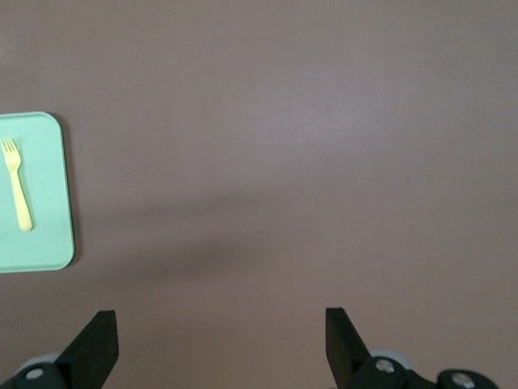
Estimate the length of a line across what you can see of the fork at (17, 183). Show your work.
Physical size ~ 15.8 cm
Opposite edges: (8, 139), (27, 230)
Apparent size = sqrt((27 - 8)**2 + (230 - 139)**2) = 93 px
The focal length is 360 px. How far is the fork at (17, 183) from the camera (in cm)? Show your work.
Depth = focal length * physical size / apparent size = 360 * 15.8 / 93 = 61.2 cm
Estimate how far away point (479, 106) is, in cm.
55.4
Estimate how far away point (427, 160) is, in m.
0.566
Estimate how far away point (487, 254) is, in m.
0.575
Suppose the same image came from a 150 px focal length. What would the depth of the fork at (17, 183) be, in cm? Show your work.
Depth = focal length * physical size / apparent size = 150 * 15.8 / 93 = 25.5 cm
